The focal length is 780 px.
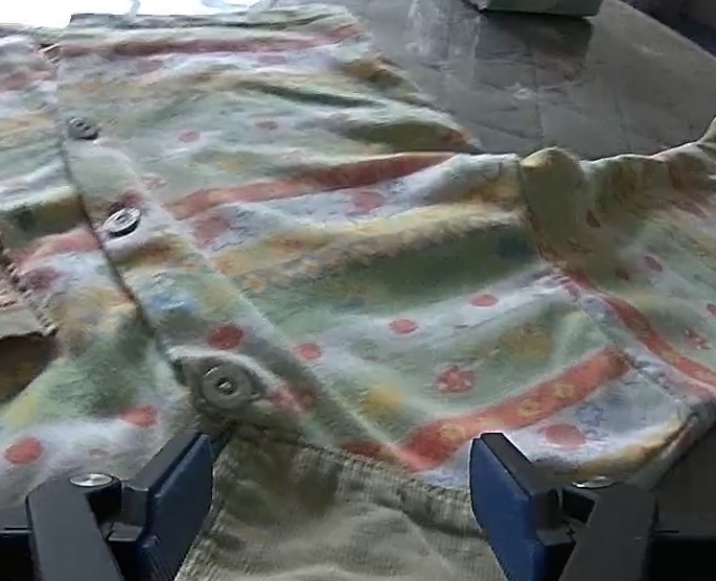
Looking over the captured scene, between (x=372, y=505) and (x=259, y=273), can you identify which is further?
(x=259, y=273)

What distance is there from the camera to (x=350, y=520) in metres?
0.183

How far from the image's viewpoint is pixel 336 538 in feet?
0.585

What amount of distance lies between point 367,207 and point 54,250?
11.9cm

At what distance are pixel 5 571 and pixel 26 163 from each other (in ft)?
0.754

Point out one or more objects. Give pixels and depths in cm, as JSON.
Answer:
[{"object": "collar", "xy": [338, 540], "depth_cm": 17.8}, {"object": "striped shirt", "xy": [233, 237], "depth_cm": 26.9}]

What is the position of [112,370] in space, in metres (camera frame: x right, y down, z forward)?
(-0.069, 0.023, 0.210)

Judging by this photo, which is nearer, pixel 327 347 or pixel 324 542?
pixel 324 542

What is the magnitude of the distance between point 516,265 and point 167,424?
14.3 cm

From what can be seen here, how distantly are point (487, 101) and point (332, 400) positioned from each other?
25.3 cm

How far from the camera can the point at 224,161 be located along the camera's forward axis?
307mm

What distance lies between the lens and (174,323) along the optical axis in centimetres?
21.6

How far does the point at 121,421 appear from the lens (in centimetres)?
19.8

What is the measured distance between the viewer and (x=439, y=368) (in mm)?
239

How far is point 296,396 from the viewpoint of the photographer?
0.203 m

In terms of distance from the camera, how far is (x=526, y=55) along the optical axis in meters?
0.477

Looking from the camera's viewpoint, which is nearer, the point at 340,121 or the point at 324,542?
the point at 324,542

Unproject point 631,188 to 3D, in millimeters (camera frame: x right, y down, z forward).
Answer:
(128, -47, 345)
